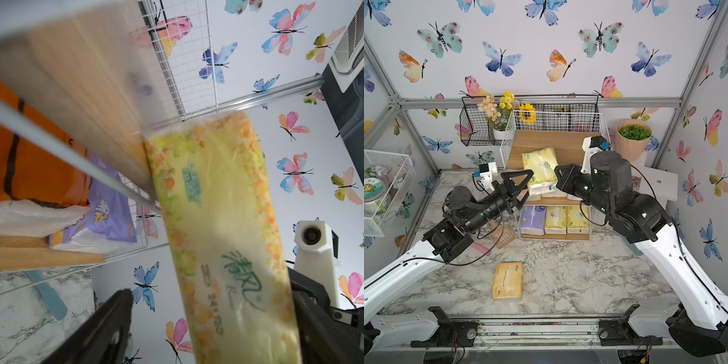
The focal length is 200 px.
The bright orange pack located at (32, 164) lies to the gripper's left.
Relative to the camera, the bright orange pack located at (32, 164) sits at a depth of 14.9 centimetres.
